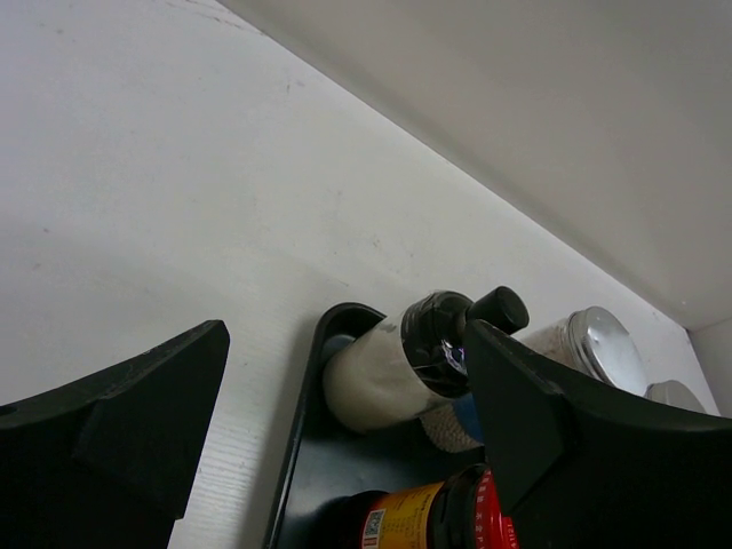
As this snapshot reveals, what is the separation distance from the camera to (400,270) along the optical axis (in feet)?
1.384

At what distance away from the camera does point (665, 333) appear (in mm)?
732

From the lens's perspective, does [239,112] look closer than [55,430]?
No

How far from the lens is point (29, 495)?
0.064 metres

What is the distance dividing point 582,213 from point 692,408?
43.5 cm

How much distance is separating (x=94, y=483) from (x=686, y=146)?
0.690 metres

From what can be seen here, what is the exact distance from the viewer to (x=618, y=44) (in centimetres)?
47.1

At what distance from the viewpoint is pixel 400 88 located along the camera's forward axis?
543 millimetres

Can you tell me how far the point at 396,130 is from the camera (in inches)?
21.38

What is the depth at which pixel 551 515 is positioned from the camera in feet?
0.263

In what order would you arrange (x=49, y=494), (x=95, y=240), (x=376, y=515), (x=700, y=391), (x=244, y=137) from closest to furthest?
1. (x=49, y=494)
2. (x=376, y=515)
3. (x=95, y=240)
4. (x=244, y=137)
5. (x=700, y=391)

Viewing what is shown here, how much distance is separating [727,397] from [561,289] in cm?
43.7

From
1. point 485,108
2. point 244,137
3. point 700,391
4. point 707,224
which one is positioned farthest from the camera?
point 700,391

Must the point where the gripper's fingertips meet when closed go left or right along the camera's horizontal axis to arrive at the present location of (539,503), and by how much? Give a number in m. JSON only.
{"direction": "right", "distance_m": 0.040}

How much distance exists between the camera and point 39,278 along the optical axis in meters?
0.244

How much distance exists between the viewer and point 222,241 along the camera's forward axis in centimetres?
32.3

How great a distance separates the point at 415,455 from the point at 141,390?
0.895 ft

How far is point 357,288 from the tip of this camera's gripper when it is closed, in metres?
0.229

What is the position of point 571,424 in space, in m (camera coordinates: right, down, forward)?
(0.035, 0.023, 0.072)

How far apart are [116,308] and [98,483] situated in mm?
205

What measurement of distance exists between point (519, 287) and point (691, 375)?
41.2 centimetres

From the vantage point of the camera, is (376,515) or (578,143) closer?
(376,515)

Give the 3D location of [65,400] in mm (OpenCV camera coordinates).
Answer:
(-54, 22, 82)

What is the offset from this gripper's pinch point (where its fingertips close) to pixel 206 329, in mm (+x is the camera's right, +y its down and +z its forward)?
(-41, -2, -15)

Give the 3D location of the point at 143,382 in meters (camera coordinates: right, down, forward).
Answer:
(-0.046, 0.022, 0.095)

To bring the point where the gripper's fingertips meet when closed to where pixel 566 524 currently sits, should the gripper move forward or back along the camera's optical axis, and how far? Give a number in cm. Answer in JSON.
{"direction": "back", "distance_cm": 7.4}

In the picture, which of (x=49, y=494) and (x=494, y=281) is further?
(x=494, y=281)
